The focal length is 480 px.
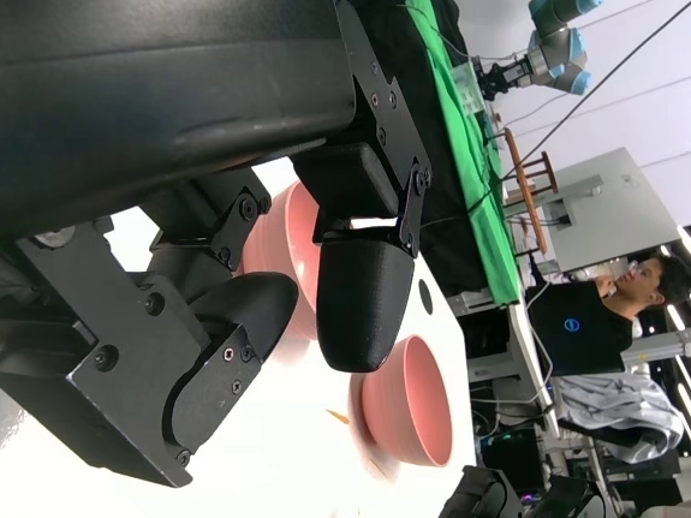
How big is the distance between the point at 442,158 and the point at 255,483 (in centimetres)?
87.8

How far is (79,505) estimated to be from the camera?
0.190 m

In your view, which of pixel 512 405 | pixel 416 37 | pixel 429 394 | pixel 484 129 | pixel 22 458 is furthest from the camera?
pixel 512 405

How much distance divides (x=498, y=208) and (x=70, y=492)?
134.5 centimetres

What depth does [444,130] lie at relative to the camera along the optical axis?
99.7cm

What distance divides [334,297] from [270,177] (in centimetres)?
28.5

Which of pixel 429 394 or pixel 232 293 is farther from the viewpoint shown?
pixel 429 394

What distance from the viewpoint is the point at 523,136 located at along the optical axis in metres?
2.317

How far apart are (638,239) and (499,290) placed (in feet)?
2.123

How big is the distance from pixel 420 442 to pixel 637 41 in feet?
7.665

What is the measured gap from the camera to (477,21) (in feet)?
6.816

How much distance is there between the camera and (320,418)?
36.9 cm

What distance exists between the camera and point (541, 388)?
156.2 centimetres

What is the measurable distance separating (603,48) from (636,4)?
201 millimetres

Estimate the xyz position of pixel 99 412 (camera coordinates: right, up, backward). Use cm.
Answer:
(-4.0, -2.5, -8.0)

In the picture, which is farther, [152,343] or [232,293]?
[232,293]

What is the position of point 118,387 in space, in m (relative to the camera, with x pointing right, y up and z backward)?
(-0.038, -0.022, -0.083)

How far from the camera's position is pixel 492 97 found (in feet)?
4.849

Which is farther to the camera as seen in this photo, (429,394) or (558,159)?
(558,159)

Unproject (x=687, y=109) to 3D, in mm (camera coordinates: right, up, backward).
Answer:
(1666, 726, -2213)

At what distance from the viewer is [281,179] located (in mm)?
428

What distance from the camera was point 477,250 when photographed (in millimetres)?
1203

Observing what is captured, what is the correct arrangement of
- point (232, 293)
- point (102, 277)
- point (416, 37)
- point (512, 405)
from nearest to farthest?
point (102, 277), point (232, 293), point (416, 37), point (512, 405)
